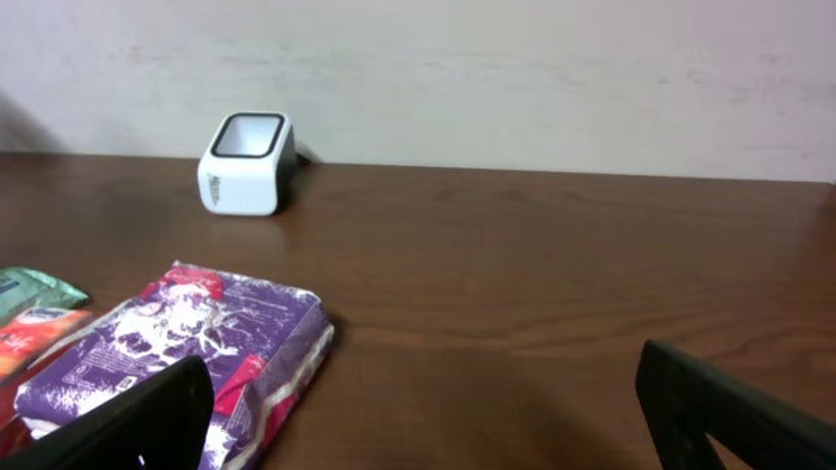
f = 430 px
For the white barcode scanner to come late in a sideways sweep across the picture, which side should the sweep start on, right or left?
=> Right.
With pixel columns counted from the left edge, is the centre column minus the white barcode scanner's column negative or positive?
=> Positive.
